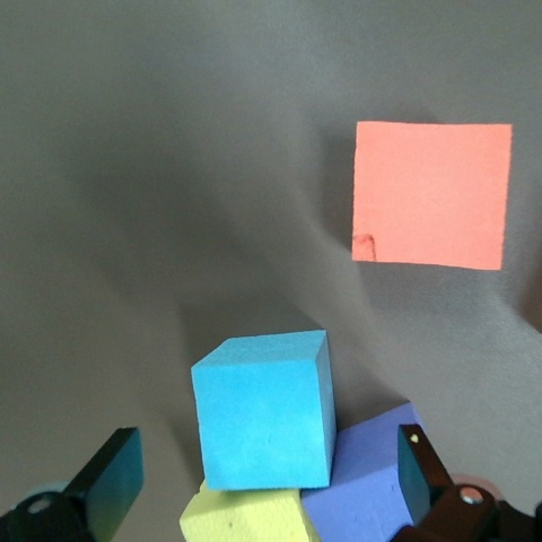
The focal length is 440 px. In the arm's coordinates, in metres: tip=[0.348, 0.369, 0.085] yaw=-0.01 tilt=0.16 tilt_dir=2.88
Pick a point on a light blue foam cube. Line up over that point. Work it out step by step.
Light blue foam cube: at (264, 412)
Going straight down, the gripper lands at: (285, 401)
Error right in the image: about -0.010 m
Error up in the image: about -0.006 m
Image right, in the arm's axes = (cos(yaw), sin(yaw)) = (cos(-0.01), sin(-0.01)) = (1.000, -0.010)
Image up, in the arm's axes = (-sin(yaw), cos(yaw)) = (0.010, 1.000)
Move = error right * image right + error up * image up = -0.010 * (1.000, -0.010) + (-0.006) * (0.010, 1.000) = (-0.010, -0.006) m
Goal = tip + move = (0.348, 0.369) + (-0.010, -0.006) = (0.338, 0.363) m
Length of the move = sqrt((-0.010)^2 + (-0.006)^2) = 0.012 m
Lined up already (within 0.02 m)? 0.012 < 0.02, so yes
